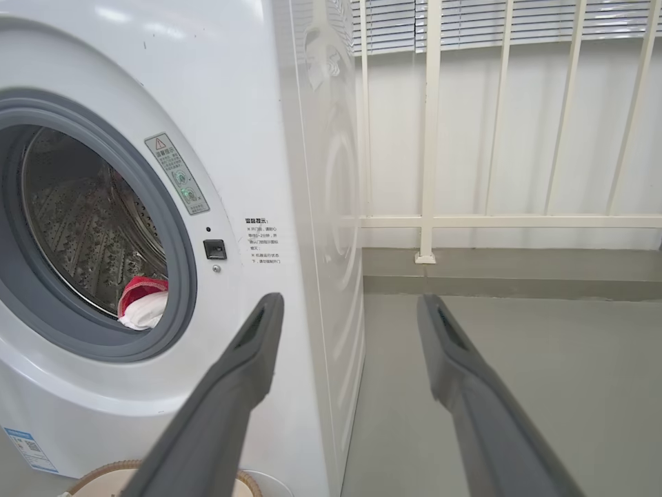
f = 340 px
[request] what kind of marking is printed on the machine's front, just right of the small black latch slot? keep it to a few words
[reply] small lines of dark text
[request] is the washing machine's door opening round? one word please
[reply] yes
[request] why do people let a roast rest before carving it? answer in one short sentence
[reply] resting helps the meat hold on to its juices when it's cut.
[request] Which of the two, the perforated steel drum near (82,234) or the boxy white washing machine near (127,76), is further from the camera?
[reply] the perforated steel drum
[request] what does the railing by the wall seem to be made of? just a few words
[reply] painted metal
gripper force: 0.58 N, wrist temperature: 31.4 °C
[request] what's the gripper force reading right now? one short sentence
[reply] the gripper force is 0.58 N.
